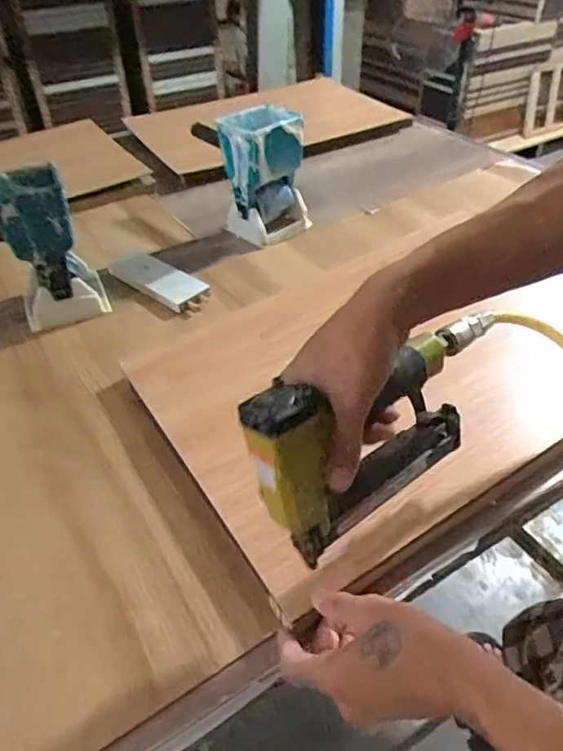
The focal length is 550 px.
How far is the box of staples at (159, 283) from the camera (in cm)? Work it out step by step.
Opposite edges: (118, 259), (193, 302)
True span ≈ 12.5 cm
Apparent span = √((193 − 118)² + (302 − 259)²) = 86 px
Depth = focal length × true span / apparent span = 550 × 12.5 / 86 = 79.9 cm
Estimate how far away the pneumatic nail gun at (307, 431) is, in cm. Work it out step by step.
Opposite edges: (269, 515), (456, 410)
True span ≈ 16.2 cm
Apparent span = √((456 − 269)² + (515 − 410)²) = 214 px
Depth = focal length × true span / apparent span = 550 × 16.2 / 214 = 41.6 cm
